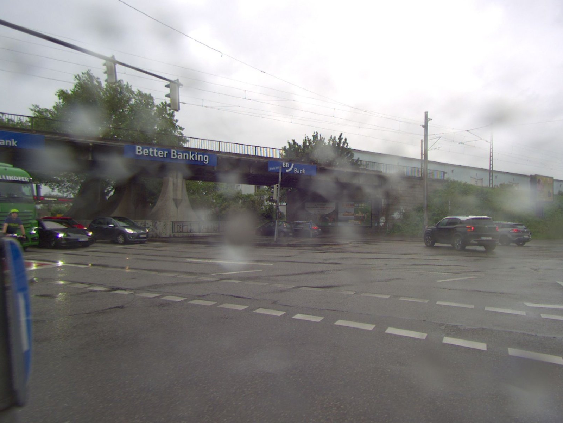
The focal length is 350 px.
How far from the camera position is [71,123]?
5069cm

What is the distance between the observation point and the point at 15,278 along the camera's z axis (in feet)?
26.4

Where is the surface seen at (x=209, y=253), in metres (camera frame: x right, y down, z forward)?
(-2.90, 1.63, 14.04)

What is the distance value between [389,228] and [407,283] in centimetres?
2983

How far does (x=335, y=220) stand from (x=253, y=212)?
12849 millimetres

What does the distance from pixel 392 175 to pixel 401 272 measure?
29.9 meters

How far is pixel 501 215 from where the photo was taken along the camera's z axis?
116 ft

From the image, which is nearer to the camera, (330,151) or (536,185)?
(536,185)

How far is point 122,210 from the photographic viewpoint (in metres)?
27.4

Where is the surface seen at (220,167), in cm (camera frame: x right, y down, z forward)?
(-504, -350, 2874)

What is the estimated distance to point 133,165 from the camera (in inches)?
1066

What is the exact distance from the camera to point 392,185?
3755 centimetres

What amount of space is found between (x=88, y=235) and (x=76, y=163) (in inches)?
479

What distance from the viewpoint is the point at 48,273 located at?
9264 millimetres

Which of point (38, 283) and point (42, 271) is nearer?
point (38, 283)

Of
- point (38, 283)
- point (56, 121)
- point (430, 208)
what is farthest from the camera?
point (56, 121)

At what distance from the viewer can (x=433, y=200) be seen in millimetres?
37056

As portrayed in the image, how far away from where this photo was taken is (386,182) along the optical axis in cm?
3729

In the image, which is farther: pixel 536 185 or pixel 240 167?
pixel 536 185

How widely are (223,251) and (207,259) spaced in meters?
2.81

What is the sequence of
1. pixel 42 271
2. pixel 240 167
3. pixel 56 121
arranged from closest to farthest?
pixel 42 271 → pixel 240 167 → pixel 56 121

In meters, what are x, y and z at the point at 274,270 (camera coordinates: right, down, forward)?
(-0.20, 1.60, 9.69)

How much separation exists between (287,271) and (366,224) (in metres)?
28.9
